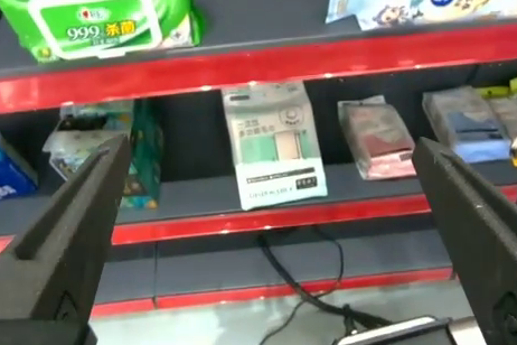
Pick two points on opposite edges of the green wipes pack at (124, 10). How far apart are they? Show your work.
True span ≈ 17.7 cm
Endpoints: (0, 10), (194, 10)
Span in the image = 194 − 0 = 194 px
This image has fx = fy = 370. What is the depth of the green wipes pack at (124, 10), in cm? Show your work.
Depth = focal length × true span ÷ span in the image = 370 × 17.7 ÷ 194 = 33.8 cm
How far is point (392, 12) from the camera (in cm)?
39.3
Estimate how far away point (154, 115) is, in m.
0.776
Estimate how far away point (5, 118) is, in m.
0.761
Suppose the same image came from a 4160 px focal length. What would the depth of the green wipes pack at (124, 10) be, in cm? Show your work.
Depth = focal length × true span ÷ span in the image = 4160 × 17.7 ÷ 194 = 379.5 cm
